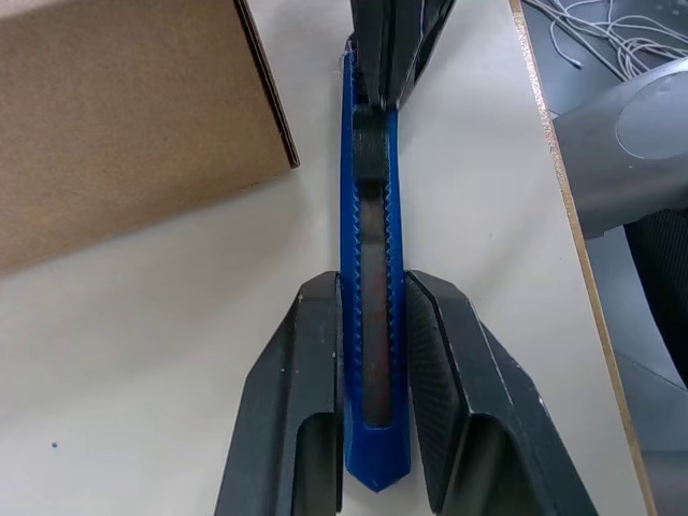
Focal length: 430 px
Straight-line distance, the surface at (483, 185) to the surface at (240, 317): 7.6 cm.
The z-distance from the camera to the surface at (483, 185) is 11.9 cm.
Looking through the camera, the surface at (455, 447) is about 6.2 cm away.
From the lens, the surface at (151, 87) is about 7.2 cm away.
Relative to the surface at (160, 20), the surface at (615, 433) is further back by 3.1 cm.
